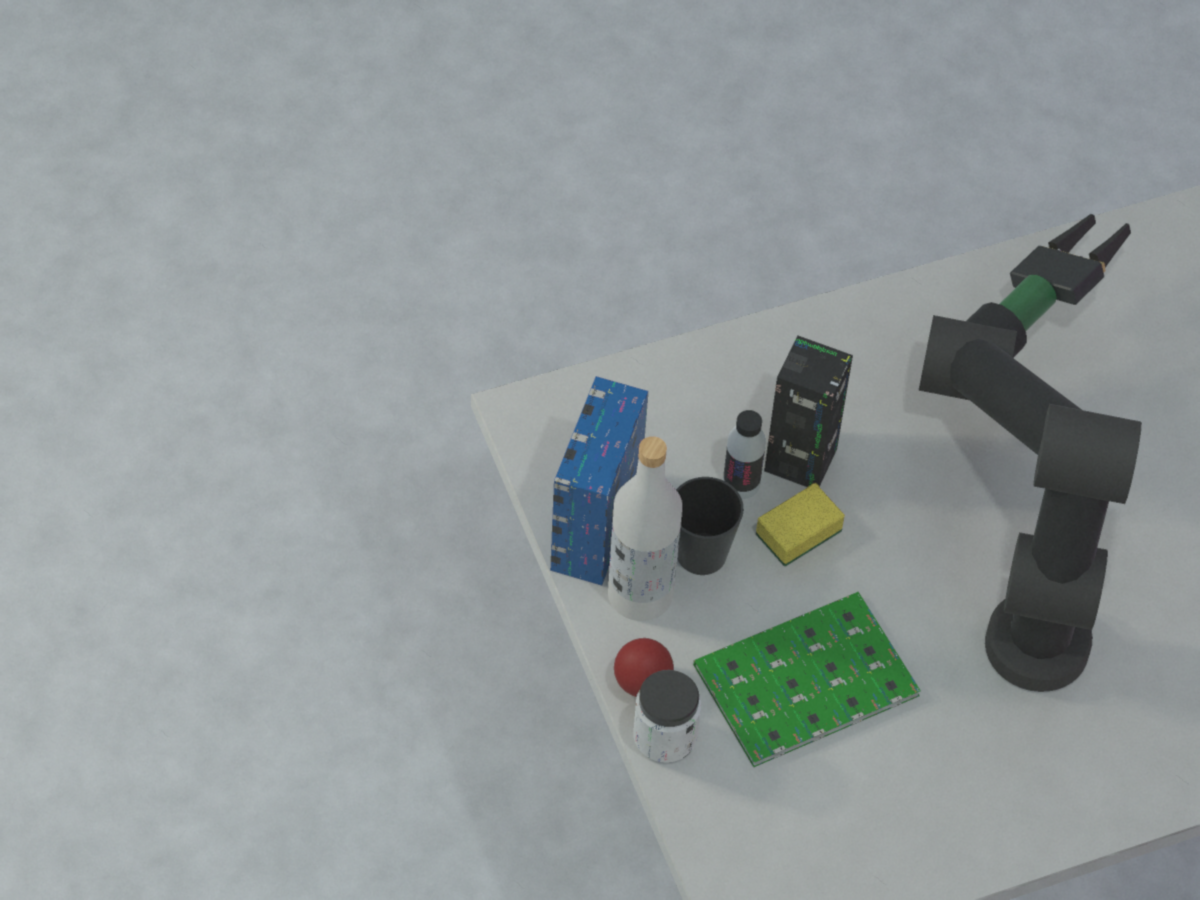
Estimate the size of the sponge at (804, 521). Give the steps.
Actual size ≈ 9.5 cm
Edges: (766, 545), (834, 503)
Apparent size = √((834 − 766)² + (545 − 503)²) = 80 px
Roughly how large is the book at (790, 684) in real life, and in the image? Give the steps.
Actual size ≈ 21.8 cm
Edges: (722, 714), (890, 642)
Apparent size = √((890 − 722)² + (714 − 642)²) = 183 px
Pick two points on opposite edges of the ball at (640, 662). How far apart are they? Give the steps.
Actual size ≈ 6.5 cm
Edges: (617, 680), (663, 646)
Apparent size = √((663 − 617)² + (680 − 646)²) = 57 px
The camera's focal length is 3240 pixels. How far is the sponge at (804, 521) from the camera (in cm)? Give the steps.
Distance = focal length × actual size / apparent size = 3240 × 9.5 / 80 = 384.8 cm
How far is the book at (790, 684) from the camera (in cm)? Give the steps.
Distance = focal length × actual size / apparent size = 3240 × 21.8 / 183 = 386.0 cm
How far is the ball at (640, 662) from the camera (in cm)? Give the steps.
Distance = focal length × actual size / apparent size = 3240 × 6.5 / 57 = 369.5 cm
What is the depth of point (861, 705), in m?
3.678
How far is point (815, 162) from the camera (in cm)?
491.6
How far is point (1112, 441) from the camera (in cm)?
345.2
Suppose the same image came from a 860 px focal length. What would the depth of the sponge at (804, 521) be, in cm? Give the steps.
Distance = focal length × actual size / apparent size = 860 × 9.5 / 80 = 102.1 cm
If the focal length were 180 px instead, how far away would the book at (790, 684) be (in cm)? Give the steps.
Distance = focal length × actual size / apparent size = 180 × 21.8 / 183 = 21.4 cm
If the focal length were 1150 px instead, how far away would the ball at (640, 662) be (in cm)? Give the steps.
Distance = focal length × actual size / apparent size = 1150 × 6.5 / 57 = 131.1 cm
